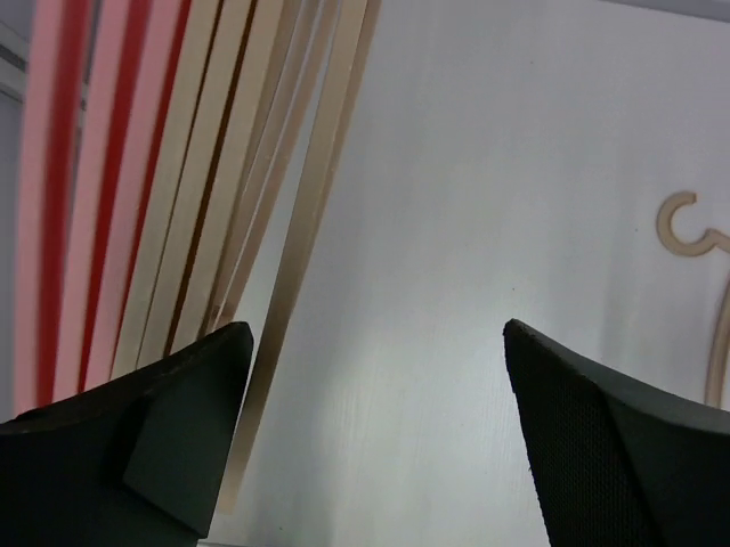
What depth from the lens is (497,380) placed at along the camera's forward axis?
0.521 meters

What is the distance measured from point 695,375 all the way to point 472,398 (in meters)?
0.274

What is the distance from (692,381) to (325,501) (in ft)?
1.511

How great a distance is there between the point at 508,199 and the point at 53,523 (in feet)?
1.710

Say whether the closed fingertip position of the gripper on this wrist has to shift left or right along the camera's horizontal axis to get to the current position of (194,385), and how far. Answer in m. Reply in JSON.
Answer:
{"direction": "left", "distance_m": 0.043}

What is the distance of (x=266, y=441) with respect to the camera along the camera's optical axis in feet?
1.668

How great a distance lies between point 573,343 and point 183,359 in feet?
1.676

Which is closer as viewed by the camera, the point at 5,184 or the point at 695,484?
the point at 695,484

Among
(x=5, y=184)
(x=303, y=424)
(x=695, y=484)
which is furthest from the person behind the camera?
(x=303, y=424)

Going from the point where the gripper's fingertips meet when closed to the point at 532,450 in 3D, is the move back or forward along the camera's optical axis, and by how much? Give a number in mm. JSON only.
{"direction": "back", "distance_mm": 29}

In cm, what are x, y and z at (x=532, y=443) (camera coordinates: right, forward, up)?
(4.4, 12.0, -4.6)

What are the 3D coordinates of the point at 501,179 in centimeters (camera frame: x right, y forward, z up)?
(15.4, 52.6, 11.2)

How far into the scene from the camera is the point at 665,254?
533 millimetres

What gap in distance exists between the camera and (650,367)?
52.9cm

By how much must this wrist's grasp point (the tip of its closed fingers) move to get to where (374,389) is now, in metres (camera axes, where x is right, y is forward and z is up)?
(0.003, 0.366, -0.114)

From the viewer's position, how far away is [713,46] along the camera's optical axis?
0.541 m

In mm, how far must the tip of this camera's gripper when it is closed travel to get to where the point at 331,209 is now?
382

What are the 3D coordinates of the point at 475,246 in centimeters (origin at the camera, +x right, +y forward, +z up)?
(12.2, 52.3, 3.2)

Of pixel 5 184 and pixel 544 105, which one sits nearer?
pixel 5 184

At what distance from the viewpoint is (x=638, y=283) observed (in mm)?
531

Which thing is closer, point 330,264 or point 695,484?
point 695,484

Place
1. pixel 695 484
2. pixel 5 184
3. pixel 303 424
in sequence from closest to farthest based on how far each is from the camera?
pixel 695 484
pixel 5 184
pixel 303 424

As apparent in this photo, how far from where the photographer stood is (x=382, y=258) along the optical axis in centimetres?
51.8

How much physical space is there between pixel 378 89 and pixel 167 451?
1.648 feet

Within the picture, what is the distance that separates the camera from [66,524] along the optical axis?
67mm

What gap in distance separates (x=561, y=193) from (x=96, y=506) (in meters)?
0.549

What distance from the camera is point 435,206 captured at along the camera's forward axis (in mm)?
522
